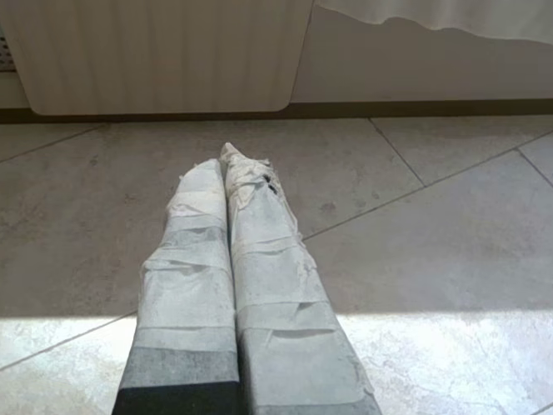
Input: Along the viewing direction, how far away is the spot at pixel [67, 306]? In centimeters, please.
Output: About 73.1 cm from the camera.
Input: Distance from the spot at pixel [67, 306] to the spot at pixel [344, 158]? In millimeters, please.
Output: About 503 mm.
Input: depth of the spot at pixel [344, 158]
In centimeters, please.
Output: Roughly 92.6 cm from the viewpoint.
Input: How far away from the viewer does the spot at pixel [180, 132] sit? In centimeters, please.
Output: It's about 91.4 cm away.
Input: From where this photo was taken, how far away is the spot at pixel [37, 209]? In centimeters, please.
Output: It's 80.3 cm away.
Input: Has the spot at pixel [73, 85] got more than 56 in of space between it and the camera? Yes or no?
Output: no
